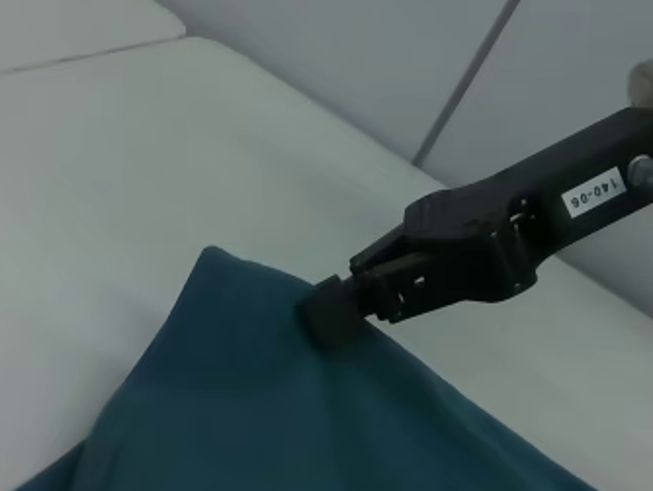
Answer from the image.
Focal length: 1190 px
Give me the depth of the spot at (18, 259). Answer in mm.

The camera is 475 mm from the spot at (18, 259).

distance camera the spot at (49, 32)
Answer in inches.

Looks like 27.1 in.

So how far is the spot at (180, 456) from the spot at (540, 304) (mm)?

It comes to 330 mm.

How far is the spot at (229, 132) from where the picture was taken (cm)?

Its depth is about 69.0 cm.

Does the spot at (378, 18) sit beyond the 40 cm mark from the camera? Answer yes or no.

yes

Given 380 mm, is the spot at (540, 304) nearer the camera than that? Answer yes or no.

no

